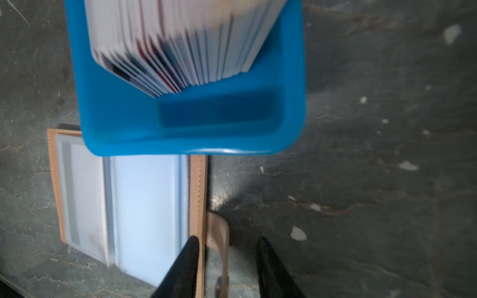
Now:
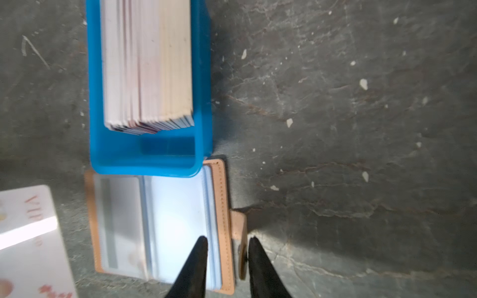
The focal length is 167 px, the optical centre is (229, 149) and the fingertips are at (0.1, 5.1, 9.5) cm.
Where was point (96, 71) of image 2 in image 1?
out of view
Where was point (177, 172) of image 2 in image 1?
[238, 145]
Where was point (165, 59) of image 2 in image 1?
out of view
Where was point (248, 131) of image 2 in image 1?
[351, 66]
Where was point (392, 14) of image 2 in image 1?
out of view
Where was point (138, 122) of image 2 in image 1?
[156, 39]
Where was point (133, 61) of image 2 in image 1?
out of view
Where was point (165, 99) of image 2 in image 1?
out of view
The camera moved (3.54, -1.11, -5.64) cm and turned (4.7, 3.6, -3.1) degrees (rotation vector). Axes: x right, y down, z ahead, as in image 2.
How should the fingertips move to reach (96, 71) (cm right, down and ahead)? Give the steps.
In image 1: out of view, so can't triangulate
Depth ~ 12.9 cm
Right of the camera ~ -10.3 cm
Down from the camera ~ -5.6 cm
Offset = (right, down, depth) - fingertips = (-10.3, -5.6, 12.9) - (0.1, 5.1, 9.5) = (-10.4, -10.7, 3.4) cm
Would the fingertips close on that exact spot? no
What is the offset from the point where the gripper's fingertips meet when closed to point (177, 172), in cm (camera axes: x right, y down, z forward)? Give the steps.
In image 1: (238, 145)
Lens distortion: small
Corrected for the turn = (238, 145) rotated by (-4.7, -3.6, 3.1) degrees = (227, 159)
Shift in x = 227 - 177 = 50 px
Pixels from centre = 227 - 229 = -2 px
Depth = (focal length * move right - pixels from centre * move ahead) / shift = (167 * 3.54 - (-2) * (-5.64)) / 50 = (591.18 - 11.28) / 50 = 579.9 / 50 = 11.6 cm
Right of the camera = (x - centre x) * depth / focal length = (177 - 229) * 11.6 / 167 = -3.6 cm
Down from the camera = (y - centre y) * depth / focal length = (172 - 149) * 11.6 / 167 = 1.6 cm
Offset = (right, down, depth) - fingertips = (-3.6, 1.6, 11.6) - (0.1, 5.1, 9.5) = (-3.7, -3.5, 2.1) cm
Would the fingertips close on that exact spot? no
